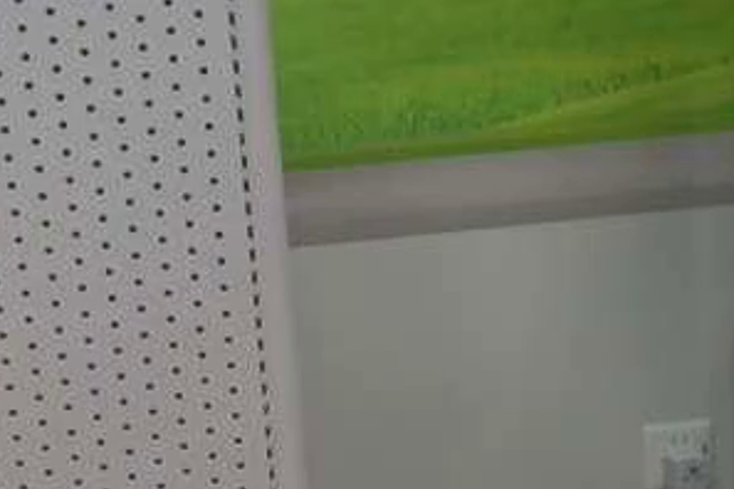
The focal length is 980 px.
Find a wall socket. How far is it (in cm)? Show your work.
Pixel: (680, 438)
Endpoints: (646, 458), (712, 452)
Size in the image = √((712 - 646)² + (458 - 452)²) = 66 px
Actual size ≈ 8.2 cm
Depth = focal length · actual size / size in the image = 980 · 8.2 / 66 = 121.8 cm
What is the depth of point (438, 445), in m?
1.184
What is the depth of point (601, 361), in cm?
117.4
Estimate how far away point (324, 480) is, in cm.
116.8
